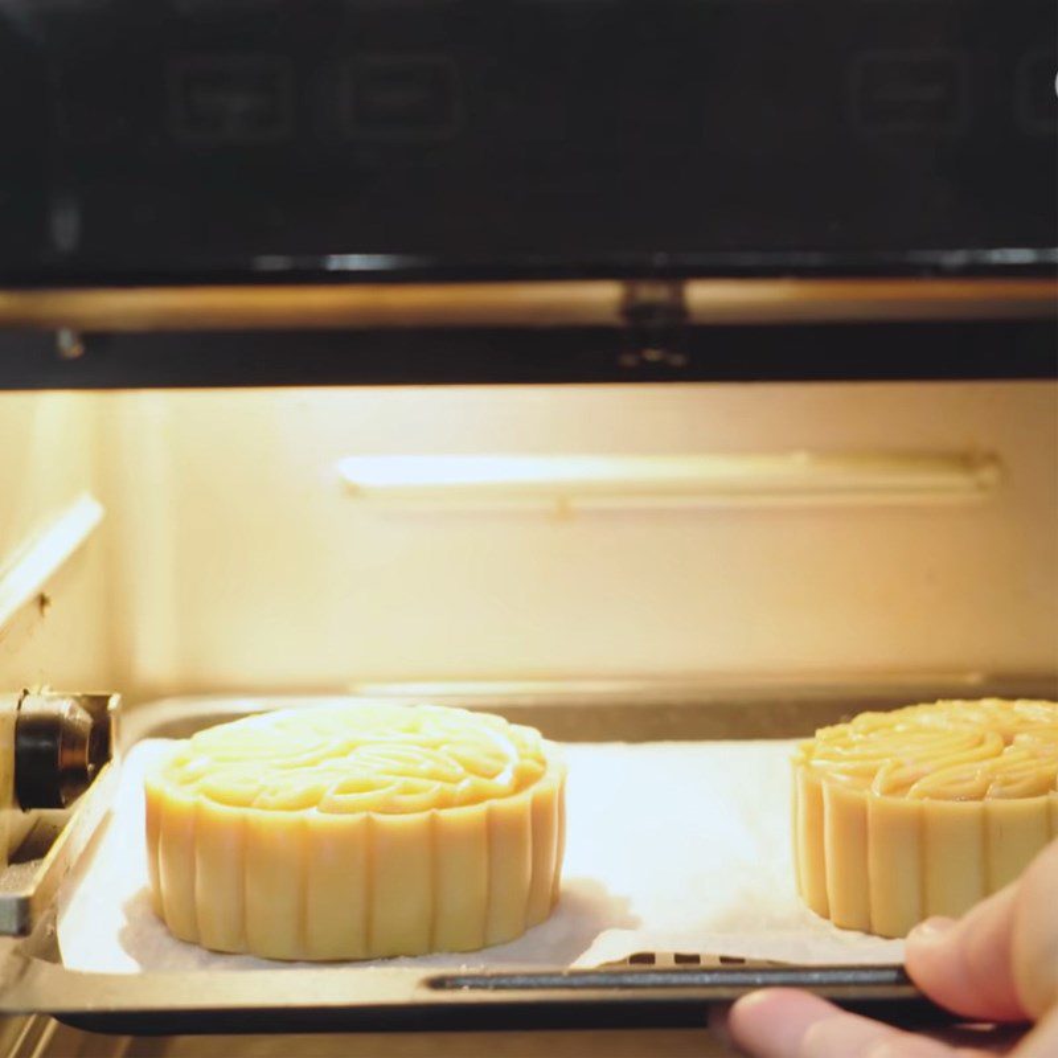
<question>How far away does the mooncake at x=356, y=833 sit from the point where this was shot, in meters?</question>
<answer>0.503 m</answer>
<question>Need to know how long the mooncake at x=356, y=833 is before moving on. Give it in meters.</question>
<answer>0.079 m</answer>
